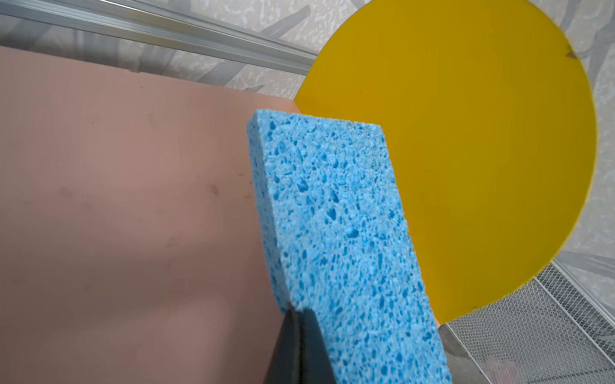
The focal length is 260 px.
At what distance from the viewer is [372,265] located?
0.11 m

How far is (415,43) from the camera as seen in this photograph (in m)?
0.16

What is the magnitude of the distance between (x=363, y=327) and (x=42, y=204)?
0.409 ft

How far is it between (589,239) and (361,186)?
54.6 centimetres

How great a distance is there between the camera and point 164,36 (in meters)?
0.27

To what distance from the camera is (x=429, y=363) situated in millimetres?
112

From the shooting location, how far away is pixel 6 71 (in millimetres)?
112

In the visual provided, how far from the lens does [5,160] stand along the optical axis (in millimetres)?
93

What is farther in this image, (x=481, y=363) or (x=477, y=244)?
(x=481, y=363)

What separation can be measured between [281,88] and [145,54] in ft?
0.76

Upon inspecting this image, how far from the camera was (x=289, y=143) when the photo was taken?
0.10m

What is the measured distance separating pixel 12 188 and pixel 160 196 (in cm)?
4.7

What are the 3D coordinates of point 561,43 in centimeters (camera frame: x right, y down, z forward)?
(11.1, -6.1, 11.3)

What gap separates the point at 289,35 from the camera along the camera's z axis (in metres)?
0.39

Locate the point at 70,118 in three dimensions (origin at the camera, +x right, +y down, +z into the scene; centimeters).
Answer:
(-11.0, -3.2, 11.6)

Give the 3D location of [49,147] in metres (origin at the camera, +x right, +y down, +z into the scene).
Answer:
(-0.108, -0.018, 0.104)

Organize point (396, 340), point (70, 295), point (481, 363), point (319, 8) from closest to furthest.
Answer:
point (70, 295)
point (396, 340)
point (319, 8)
point (481, 363)

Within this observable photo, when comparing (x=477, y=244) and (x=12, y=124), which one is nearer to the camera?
(x=12, y=124)

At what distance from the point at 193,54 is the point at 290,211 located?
0.33m

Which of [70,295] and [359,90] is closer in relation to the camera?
[70,295]

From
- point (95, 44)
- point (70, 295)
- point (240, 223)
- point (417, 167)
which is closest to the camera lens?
point (70, 295)

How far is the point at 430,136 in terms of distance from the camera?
0.514ft

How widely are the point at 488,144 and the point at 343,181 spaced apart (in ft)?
0.29
